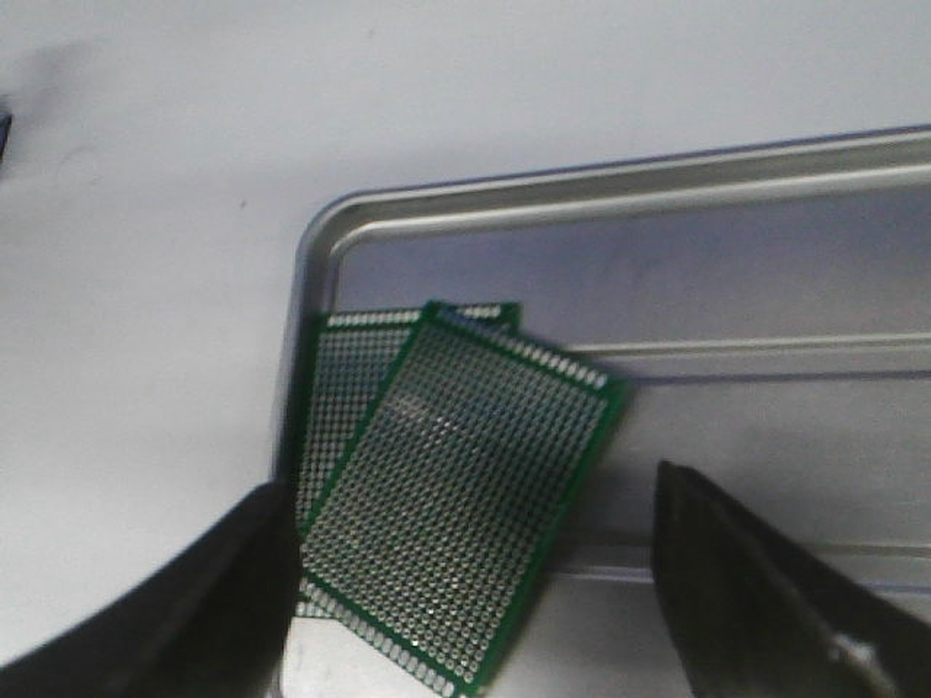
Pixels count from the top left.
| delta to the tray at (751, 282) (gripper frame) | Right 0.066 m, up 0.021 m and forward 0.070 m. |
